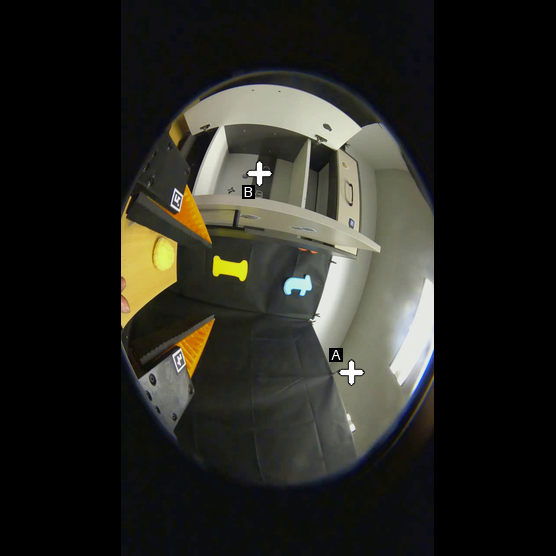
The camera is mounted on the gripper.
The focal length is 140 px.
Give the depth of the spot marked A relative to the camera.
roughly 1.499 m
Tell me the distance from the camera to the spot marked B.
roughly 0.633 m
